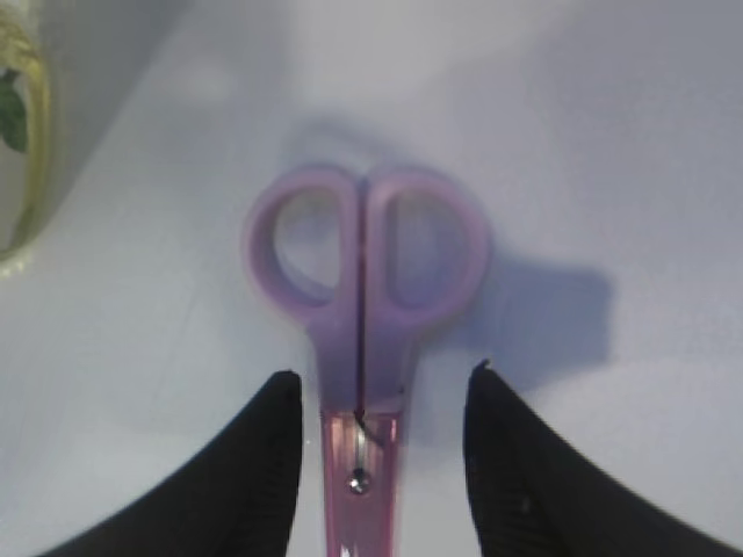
Work out how far left or right the pink scissors at (363, 296) is from the claw. (Unit: centimetres) Digits only. Use signs: + is right.
=> -0.4
gripper cam: up or down to line up with the pink scissors at (363, 296)?
=> up
How far is it, along the gripper's heading, from the fingertips to the pink scissors at (363, 296) in centimetres? Digits only.
=> 1.7
